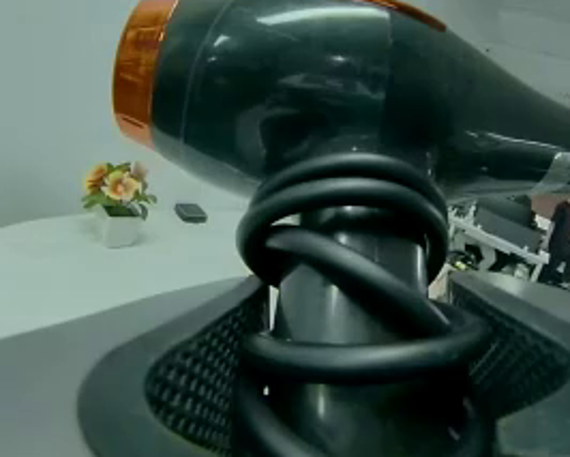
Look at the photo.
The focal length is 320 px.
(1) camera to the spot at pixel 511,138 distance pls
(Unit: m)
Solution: The camera is 0.101 metres from the spot at pixel 511,138.
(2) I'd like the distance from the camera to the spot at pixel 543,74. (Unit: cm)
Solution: The camera is 265.7 centimetres from the spot at pixel 543,74.
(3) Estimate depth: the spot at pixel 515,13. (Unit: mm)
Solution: Around 1773 millimetres.
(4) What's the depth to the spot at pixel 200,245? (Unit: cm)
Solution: Looks like 72.3 centimetres.
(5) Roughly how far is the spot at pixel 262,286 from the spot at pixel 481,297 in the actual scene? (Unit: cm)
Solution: It comes to 7.1 centimetres.
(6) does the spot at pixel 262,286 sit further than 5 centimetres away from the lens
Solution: Yes
